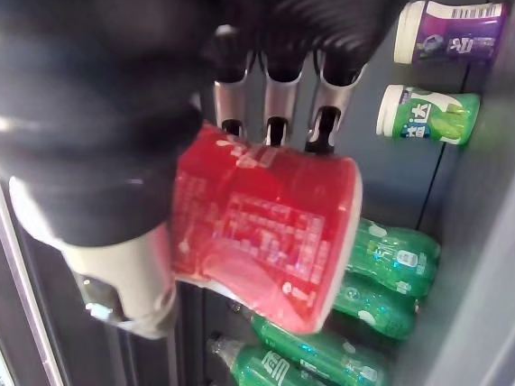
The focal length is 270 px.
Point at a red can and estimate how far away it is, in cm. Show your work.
Position in the image: (264, 223)
Opposite edges: (241, 303), (279, 148)
Size in the image = sqrt((279 - 241)^2 + (303 - 148)^2) = 160 px
Real size: about 5.4 cm
Distance = focal length * real size / size in the image = 270 * 5.4 / 160 = 9.1 cm
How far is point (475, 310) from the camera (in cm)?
14.2
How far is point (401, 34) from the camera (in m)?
0.286
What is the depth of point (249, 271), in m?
0.086
